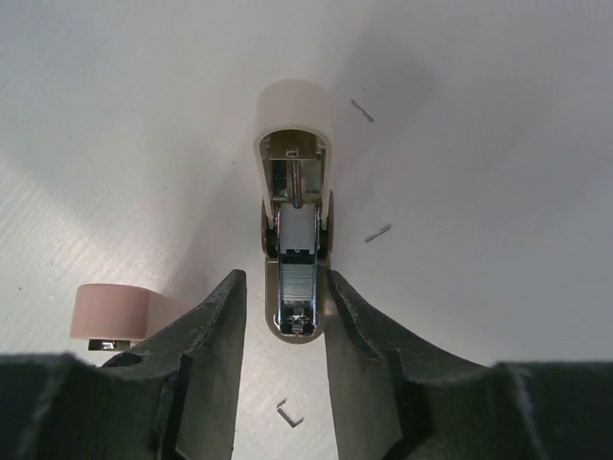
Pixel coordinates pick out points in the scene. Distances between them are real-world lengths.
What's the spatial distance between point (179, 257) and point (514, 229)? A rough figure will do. 6 in.
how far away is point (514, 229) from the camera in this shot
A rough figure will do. 7 in.
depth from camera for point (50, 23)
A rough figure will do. 6 in.
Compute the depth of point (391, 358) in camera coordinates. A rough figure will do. 3 in.
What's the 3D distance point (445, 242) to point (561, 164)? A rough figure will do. 2 in.
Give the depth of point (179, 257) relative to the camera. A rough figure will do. 7 in.
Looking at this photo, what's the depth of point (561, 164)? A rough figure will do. 7 in.
